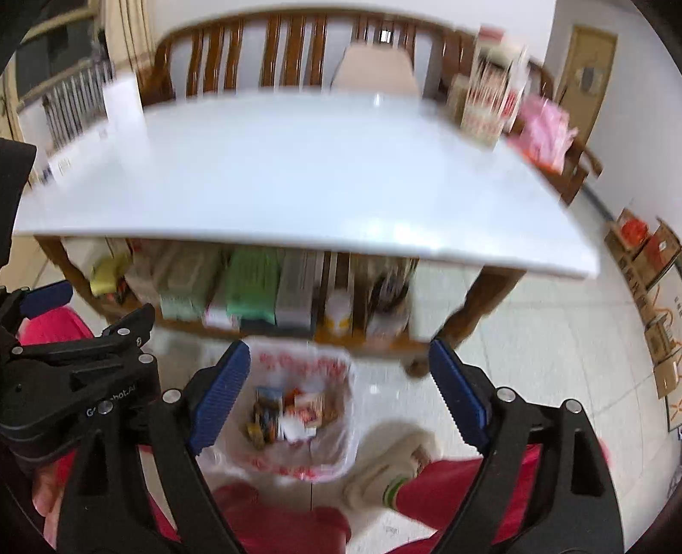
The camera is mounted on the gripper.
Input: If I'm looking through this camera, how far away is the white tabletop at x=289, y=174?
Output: roughly 238mm
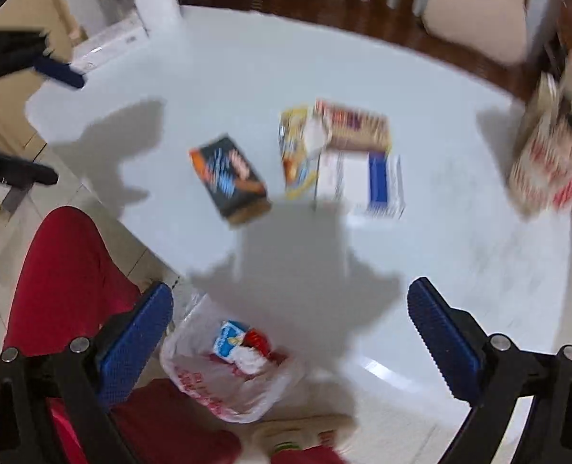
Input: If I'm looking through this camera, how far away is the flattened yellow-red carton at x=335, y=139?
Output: roughly 284mm
